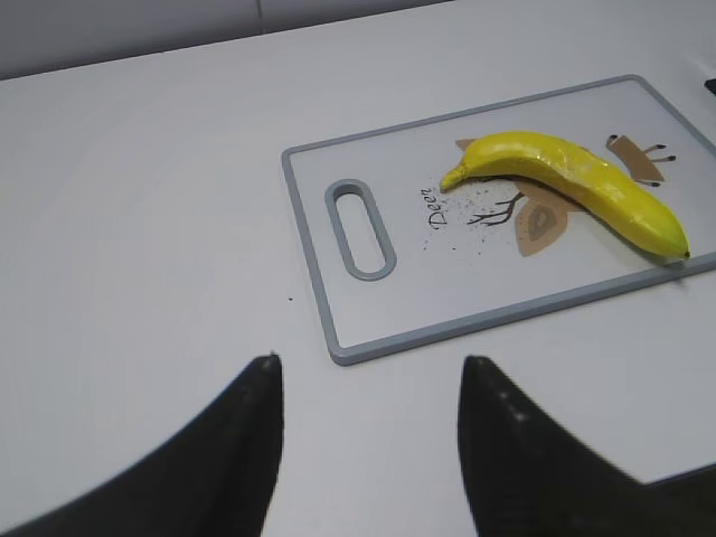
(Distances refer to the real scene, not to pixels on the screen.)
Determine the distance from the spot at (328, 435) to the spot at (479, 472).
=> The straight-line distance between the spot at (328, 435) and the spot at (479, 472) is 24.8 cm.
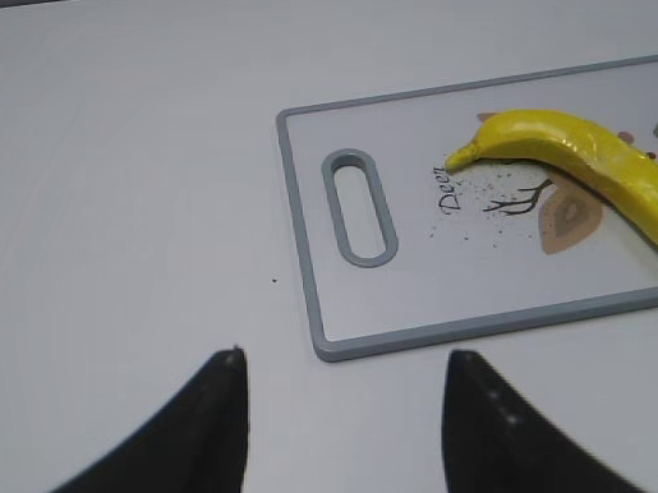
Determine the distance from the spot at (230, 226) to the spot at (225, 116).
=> The straight-line distance between the spot at (230, 226) and the spot at (225, 116) is 11.6 cm.
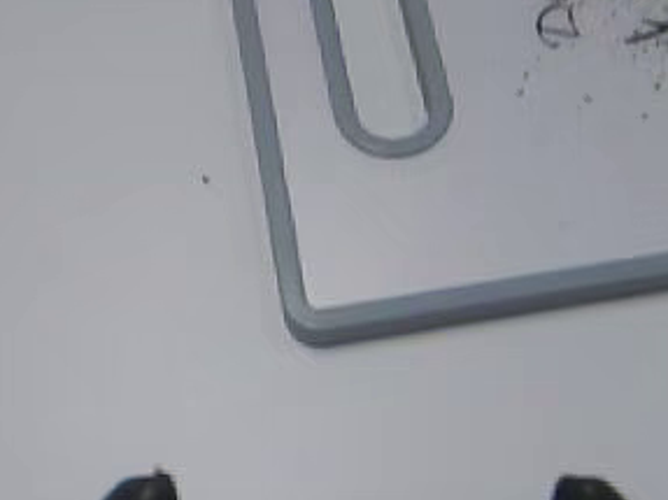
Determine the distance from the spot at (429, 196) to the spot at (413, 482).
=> The straight-line distance between the spot at (429, 196) and the spot at (413, 482) is 9.2 cm.
